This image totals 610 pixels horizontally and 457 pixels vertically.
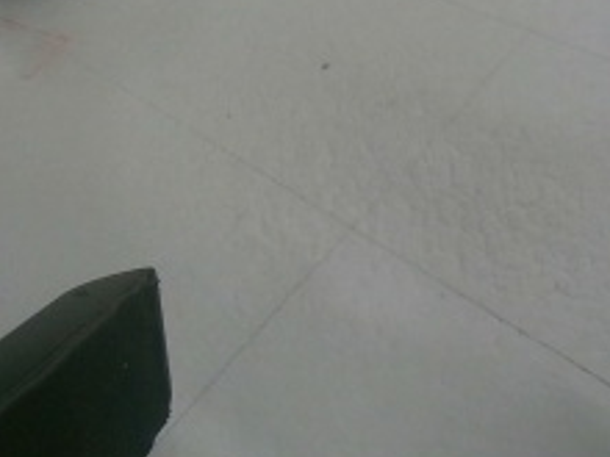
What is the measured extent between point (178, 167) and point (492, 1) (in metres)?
0.121

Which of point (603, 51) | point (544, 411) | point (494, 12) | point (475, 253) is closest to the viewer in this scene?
point (544, 411)

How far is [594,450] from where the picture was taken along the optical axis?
0.397 feet

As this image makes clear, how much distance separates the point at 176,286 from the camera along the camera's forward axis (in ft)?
0.576

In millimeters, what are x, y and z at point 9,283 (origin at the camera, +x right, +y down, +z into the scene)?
(-85, 17, 192)

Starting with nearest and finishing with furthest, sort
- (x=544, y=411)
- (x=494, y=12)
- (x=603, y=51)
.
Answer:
(x=544, y=411), (x=603, y=51), (x=494, y=12)

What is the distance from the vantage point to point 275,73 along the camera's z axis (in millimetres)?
214

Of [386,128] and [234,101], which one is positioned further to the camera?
[234,101]

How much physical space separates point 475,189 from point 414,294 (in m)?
0.037

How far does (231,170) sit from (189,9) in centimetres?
8.8

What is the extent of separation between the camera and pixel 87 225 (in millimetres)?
197

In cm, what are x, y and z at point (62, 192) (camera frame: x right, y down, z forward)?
(-7.6, -1.1, 20.8)

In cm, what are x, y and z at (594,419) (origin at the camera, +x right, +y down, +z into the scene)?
(6.4, 4.3, 12.4)

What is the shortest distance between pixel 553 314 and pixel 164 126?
140 mm

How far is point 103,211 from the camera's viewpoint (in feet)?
0.650

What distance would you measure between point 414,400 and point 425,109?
3.65 inches

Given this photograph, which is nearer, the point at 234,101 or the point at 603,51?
the point at 603,51

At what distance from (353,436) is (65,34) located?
200 millimetres

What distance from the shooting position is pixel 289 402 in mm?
147

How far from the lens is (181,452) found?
0.148m

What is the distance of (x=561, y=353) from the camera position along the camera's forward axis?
0.134 meters

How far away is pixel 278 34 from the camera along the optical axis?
0.225 meters

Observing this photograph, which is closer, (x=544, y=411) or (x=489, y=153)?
(x=544, y=411)
